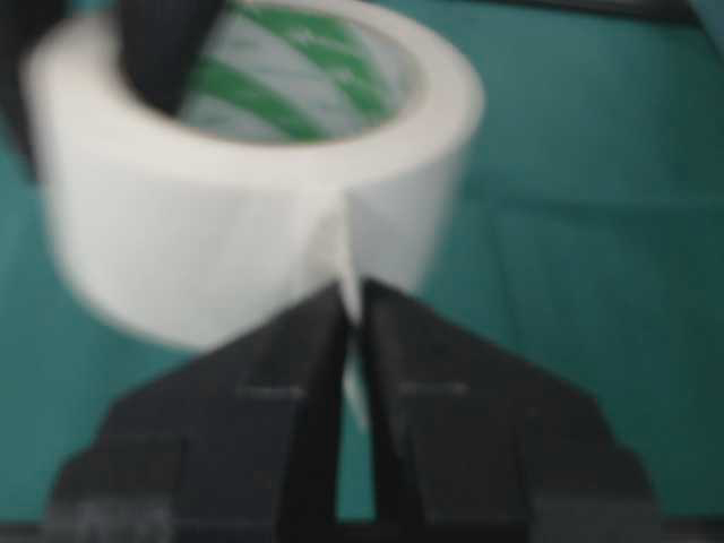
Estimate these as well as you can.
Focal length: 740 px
Q: distance between the surface at (689, 276) and the surface at (272, 252), in cm? Answer: 34.7 cm
The surface at (272, 188) — depth, in cm? Answer: It's roughly 12.4 cm from the lens.
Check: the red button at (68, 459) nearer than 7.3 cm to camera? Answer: I can't find the red button in this picture.
